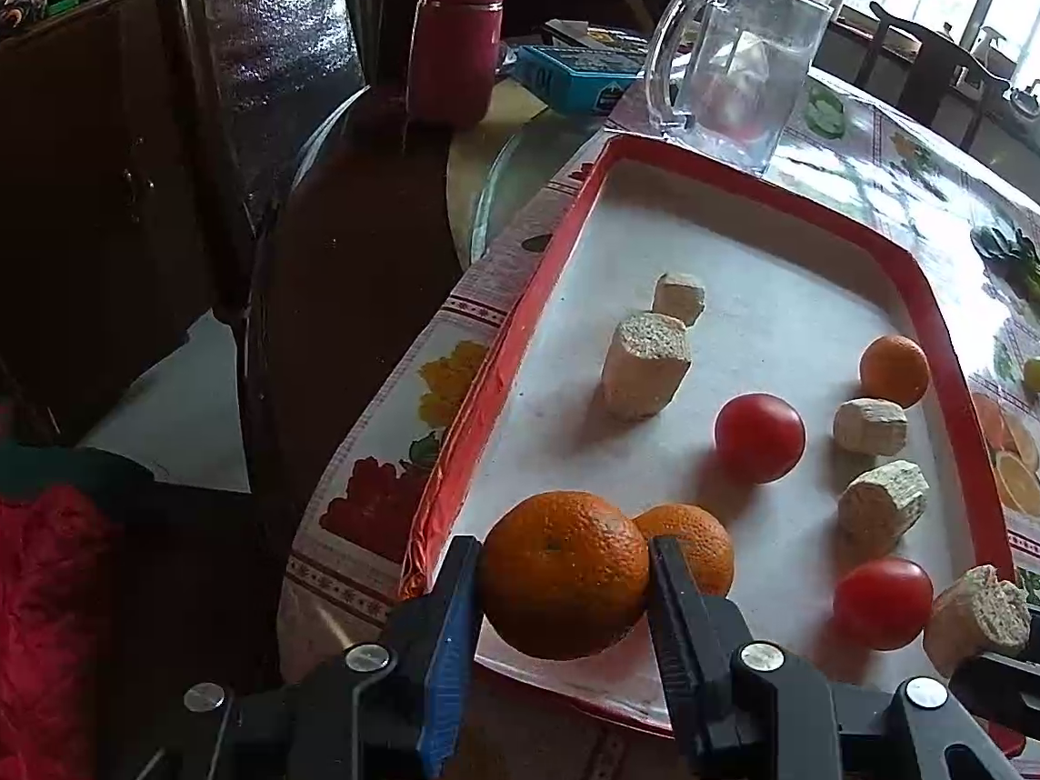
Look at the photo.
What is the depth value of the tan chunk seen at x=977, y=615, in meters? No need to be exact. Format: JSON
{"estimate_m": 0.12}
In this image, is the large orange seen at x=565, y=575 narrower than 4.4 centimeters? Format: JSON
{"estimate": true}
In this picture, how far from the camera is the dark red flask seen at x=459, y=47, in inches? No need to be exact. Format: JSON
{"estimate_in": 14}
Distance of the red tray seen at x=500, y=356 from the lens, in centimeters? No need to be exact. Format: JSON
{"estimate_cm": 17}
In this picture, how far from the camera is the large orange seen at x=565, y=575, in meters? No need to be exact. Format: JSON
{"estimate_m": 0.10}
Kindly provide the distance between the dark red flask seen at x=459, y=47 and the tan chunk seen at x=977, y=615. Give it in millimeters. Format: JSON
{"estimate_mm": 449}
